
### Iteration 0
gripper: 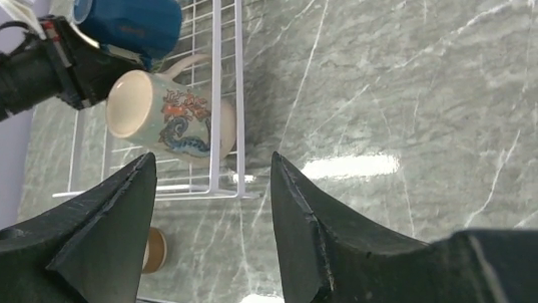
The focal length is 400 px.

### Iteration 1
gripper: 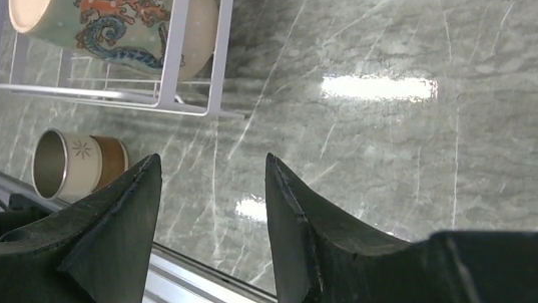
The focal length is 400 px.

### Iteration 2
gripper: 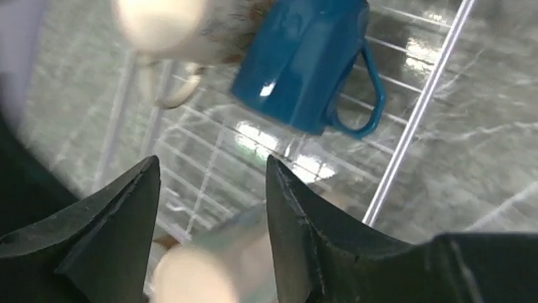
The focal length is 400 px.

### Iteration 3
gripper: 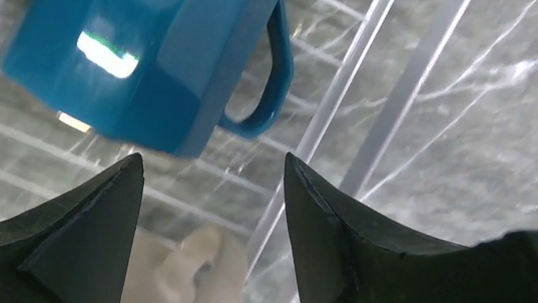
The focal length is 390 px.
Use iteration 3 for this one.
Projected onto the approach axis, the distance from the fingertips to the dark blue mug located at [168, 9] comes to 1.8 centimeters.
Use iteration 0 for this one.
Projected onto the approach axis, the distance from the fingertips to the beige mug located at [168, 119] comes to 17.6 centimeters.
